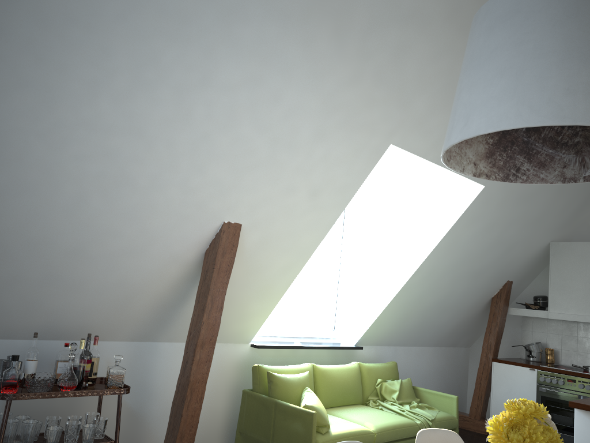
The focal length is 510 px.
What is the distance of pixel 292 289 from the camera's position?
2670cm

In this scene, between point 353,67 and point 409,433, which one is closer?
point 353,67

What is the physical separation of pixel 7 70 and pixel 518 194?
4.50 meters

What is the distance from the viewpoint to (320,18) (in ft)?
9.35

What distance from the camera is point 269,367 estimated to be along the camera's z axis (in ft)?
14.1

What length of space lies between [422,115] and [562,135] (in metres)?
1.77

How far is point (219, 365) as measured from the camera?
171 inches

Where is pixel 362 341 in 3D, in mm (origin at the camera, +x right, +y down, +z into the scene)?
(728, 1303, 5541)

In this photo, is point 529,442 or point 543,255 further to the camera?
point 543,255

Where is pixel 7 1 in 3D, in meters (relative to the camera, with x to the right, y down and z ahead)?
(-1.20, -0.92, 2.13)

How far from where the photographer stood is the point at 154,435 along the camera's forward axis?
3.92 m

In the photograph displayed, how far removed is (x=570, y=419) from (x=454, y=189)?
281cm

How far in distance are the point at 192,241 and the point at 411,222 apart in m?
2.60

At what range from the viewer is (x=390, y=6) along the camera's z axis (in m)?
3.01

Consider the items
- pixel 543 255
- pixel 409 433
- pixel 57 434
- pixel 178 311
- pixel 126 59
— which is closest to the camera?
pixel 126 59

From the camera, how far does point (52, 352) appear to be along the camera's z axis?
3.45m

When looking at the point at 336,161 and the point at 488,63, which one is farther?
the point at 336,161

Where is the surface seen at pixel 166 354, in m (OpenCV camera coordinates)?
(-1.01, 1.04, 4.01)

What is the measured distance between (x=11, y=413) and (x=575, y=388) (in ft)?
17.3

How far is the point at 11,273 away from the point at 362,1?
8.39 ft

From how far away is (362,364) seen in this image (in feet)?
16.8

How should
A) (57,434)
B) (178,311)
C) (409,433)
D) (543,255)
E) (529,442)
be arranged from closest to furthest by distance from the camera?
1. (529,442)
2. (57,434)
3. (178,311)
4. (409,433)
5. (543,255)

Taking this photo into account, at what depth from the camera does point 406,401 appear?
16.5ft
